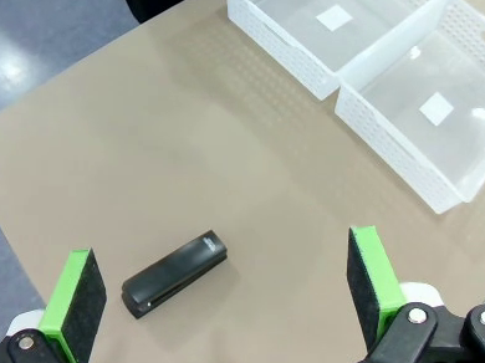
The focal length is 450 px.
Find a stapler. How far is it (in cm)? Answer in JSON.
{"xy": [173, 274], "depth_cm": 43.3}
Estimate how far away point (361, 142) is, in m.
0.554
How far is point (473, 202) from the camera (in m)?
0.505
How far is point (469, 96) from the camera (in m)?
0.585
